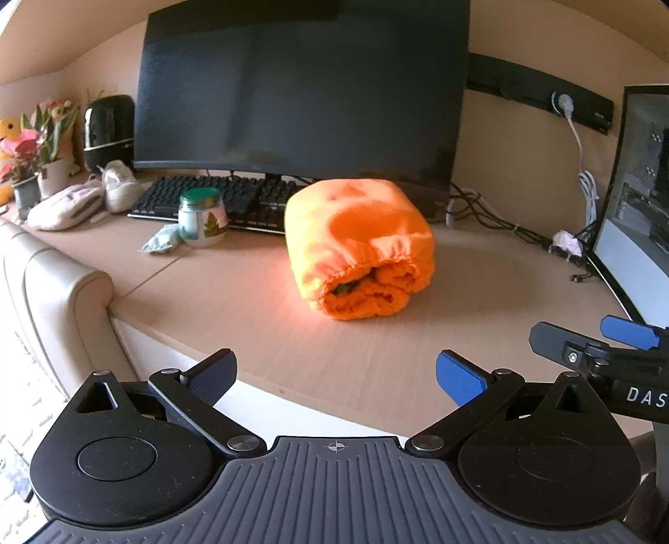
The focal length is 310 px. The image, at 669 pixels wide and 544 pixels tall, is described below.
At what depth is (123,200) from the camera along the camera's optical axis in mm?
561

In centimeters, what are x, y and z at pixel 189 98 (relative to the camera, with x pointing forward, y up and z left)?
(51.4, 37.1, 29.3)

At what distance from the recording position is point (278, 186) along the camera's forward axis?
56.8 cm

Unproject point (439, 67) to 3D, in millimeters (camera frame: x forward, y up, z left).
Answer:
(389, 332, -167)

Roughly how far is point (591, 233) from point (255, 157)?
745 millimetres

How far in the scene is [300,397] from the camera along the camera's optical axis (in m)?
0.260

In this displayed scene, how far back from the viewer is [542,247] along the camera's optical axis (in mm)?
580

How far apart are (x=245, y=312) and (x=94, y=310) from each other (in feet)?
0.637

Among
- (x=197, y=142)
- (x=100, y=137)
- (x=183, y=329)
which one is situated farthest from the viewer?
(x=100, y=137)

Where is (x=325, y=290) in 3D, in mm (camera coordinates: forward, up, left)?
(317, -11, 8)

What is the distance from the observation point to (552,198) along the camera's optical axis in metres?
0.570

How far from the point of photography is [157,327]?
0.308m

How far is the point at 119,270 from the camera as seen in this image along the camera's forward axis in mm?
391

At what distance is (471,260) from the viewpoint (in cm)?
49.3

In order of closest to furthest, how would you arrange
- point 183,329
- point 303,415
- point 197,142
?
point 303,415 → point 183,329 → point 197,142

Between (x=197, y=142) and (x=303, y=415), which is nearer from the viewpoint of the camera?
(x=303, y=415)

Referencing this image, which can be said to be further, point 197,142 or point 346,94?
point 197,142

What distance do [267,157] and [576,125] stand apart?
665 mm

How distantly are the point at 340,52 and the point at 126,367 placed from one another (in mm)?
585

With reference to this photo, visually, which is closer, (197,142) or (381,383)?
(381,383)

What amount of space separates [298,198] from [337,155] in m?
0.139

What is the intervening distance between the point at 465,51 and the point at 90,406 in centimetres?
56.8

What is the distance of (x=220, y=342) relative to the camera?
0.302 metres
